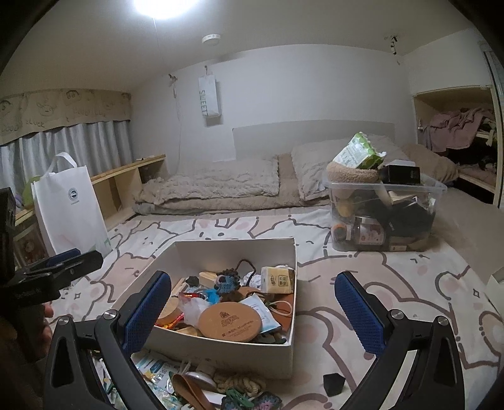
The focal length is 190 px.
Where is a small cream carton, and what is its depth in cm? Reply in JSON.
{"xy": [277, 278], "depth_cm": 37.0}
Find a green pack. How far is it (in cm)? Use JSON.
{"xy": [359, 153], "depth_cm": 44.0}
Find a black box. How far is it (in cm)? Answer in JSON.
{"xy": [403, 175], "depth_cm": 37.8}
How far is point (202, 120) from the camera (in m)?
1.21
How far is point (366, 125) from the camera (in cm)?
106.1
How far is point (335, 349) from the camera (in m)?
0.25
